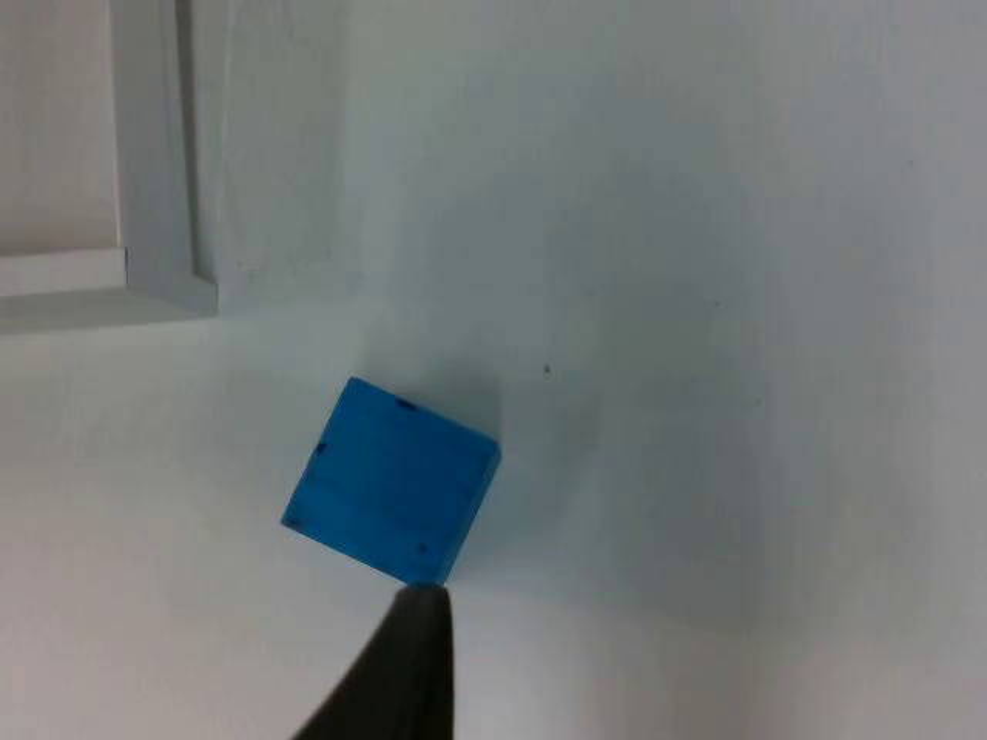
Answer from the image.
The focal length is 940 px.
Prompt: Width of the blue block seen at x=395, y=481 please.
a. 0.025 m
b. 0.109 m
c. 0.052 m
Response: c

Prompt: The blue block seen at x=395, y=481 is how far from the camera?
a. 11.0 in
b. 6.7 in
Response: a

